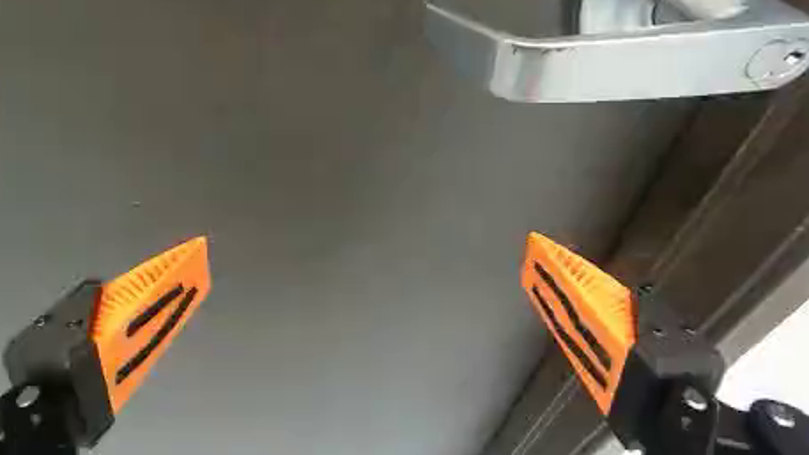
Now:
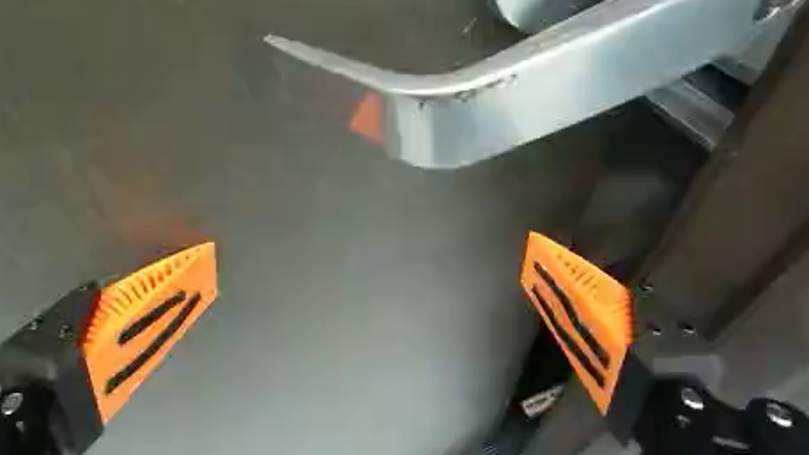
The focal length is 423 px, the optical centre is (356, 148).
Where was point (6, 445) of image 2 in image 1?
on the gripper
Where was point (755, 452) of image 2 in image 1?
on the gripper
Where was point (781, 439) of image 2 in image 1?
on the gripper
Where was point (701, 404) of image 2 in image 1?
on the gripper
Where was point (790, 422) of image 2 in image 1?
on the gripper
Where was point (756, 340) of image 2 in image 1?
[638, 239]
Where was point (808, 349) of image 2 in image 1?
[664, 235]
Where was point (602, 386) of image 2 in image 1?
on the gripper
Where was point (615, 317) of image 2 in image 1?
on the gripper
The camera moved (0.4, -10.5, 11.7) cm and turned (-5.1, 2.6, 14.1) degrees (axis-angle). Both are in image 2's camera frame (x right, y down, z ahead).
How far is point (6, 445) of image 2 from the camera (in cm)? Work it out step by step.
In image 1: it moves with the camera, so can't triangulate
Depth: about 9.0 cm
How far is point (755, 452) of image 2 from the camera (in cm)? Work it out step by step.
In image 1: it moves with the camera, so can't triangulate
Depth: about 9.6 cm
